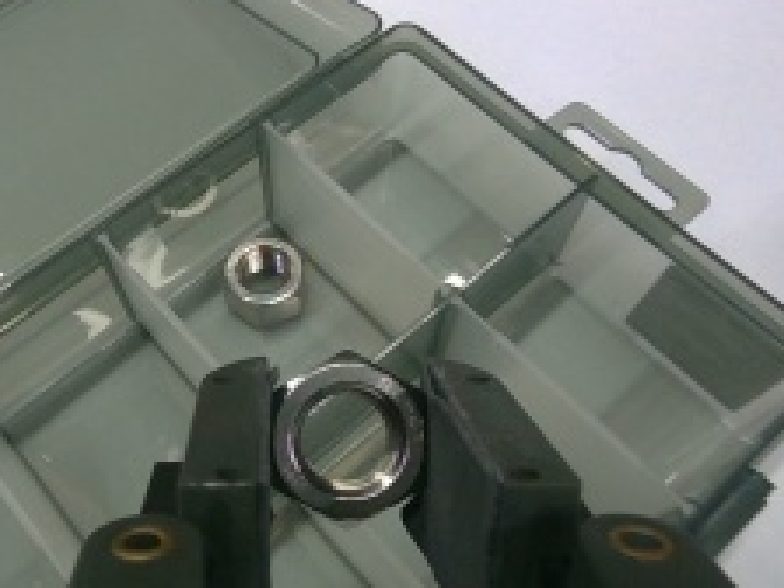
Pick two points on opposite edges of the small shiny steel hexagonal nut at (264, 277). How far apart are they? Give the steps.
True size ≈ 2.3 cm
Edge pixels: (264, 239), (264, 327)
Size in pixels = 327 - 239 = 88 px
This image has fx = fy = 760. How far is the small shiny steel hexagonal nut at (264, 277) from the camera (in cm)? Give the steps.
Distance = focal length × true size / size in pixels = 760 × 2.3 / 88 = 19.9 cm
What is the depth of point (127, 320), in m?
0.208
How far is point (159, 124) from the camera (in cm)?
23.2
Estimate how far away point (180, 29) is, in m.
0.245
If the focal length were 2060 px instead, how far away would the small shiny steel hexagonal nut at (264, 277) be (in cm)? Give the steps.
Distance = focal length × true size / size in pixels = 2060 × 2.3 / 88 = 53.8 cm
